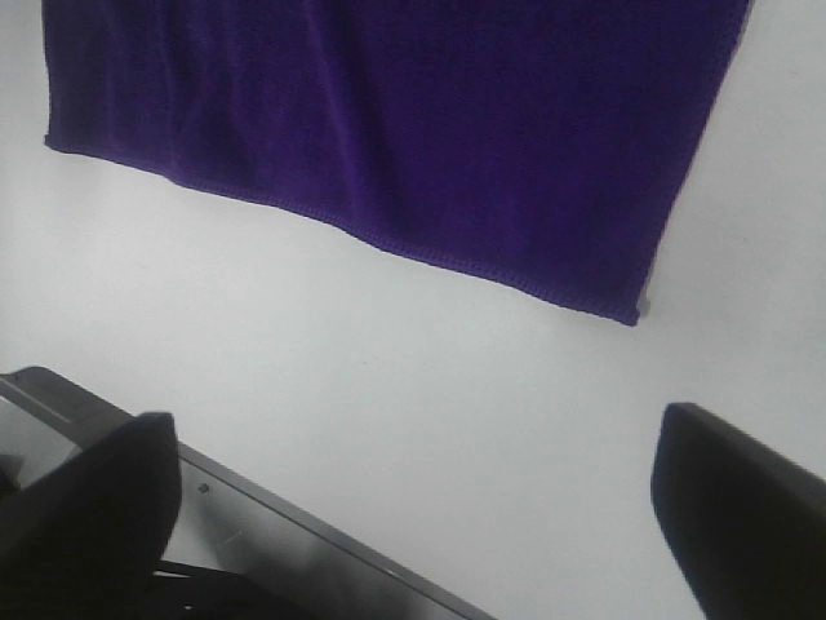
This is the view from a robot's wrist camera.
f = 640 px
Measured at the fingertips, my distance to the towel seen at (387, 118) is 169 millimetres.
